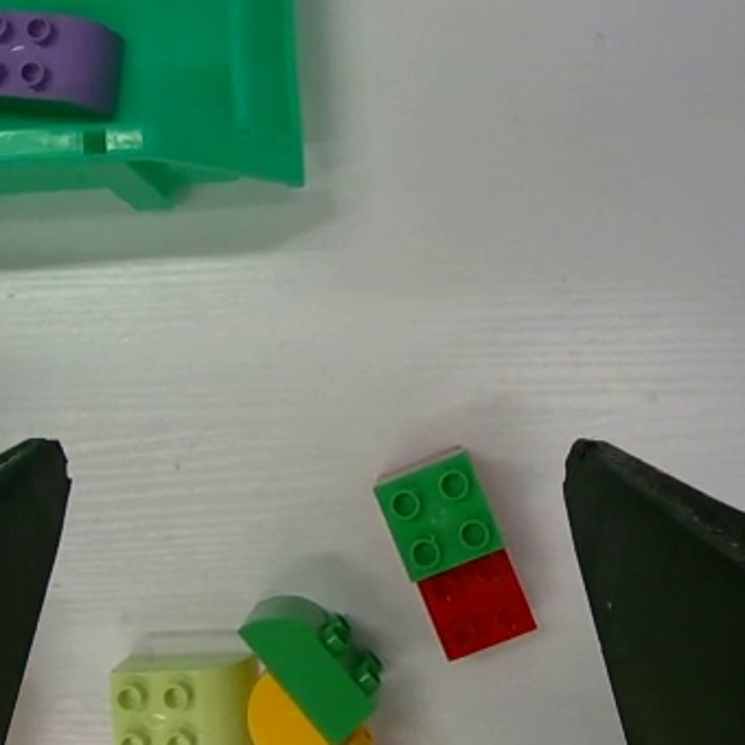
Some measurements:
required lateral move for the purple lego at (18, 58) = left
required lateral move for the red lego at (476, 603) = right
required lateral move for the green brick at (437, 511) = right
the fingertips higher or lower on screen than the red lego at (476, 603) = higher
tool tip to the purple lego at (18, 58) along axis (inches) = 7.5
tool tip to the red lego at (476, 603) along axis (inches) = 1.4
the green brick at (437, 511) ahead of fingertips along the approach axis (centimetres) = 5.2
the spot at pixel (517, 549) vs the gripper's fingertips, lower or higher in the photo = lower
